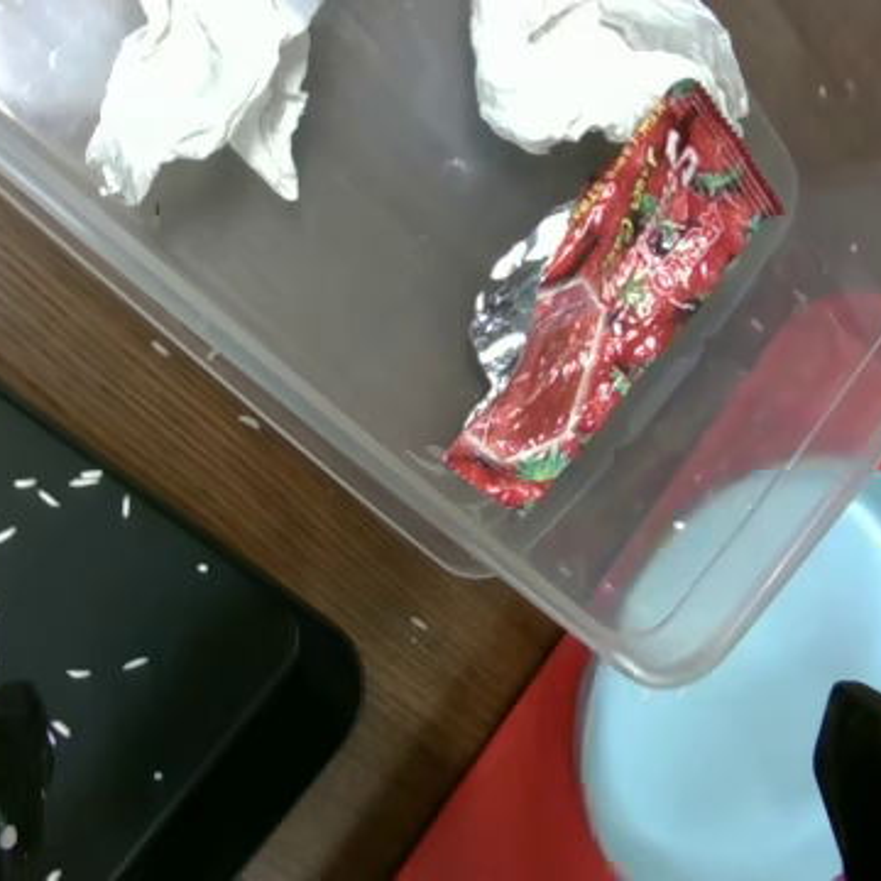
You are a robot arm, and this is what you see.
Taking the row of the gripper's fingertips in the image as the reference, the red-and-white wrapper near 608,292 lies above it.
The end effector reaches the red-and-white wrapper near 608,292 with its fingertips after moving 5.2cm to the right, 0.7cm up and 16.8cm forward.
